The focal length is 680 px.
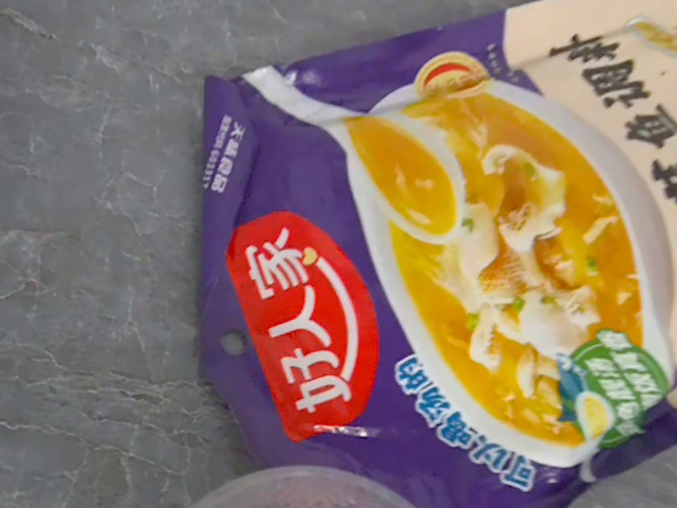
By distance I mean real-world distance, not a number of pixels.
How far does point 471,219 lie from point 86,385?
139 mm

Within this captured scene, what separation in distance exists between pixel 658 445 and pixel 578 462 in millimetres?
26

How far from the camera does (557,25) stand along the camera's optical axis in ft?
0.962

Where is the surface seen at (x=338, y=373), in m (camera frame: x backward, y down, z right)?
(-0.224, 0.037, -0.001)

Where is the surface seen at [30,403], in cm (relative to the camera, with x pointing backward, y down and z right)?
(-19.2, 4.3, -9.5)

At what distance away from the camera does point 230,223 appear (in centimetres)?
23.0

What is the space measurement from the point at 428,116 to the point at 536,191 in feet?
0.147

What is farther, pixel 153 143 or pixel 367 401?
pixel 153 143

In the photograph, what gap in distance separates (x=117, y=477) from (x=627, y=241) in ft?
0.605

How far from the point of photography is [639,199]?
0.854 ft

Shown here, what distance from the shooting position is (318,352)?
8.86 inches

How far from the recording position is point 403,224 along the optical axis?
24.3 cm

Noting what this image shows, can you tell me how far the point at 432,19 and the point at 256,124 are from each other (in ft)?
0.336

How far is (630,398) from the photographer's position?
0.240 m

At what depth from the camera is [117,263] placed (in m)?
0.222

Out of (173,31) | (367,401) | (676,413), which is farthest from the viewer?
(173,31)

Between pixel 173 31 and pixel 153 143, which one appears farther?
pixel 173 31

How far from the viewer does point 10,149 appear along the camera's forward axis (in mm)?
228

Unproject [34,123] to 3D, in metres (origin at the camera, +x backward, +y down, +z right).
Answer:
(-0.236, -0.044, -0.109)

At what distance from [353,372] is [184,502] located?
0.068 meters

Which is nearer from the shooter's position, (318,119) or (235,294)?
(235,294)

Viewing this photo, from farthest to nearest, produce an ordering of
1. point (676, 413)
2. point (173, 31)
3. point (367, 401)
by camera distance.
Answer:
point (173, 31) → point (676, 413) → point (367, 401)

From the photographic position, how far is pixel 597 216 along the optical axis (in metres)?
0.256
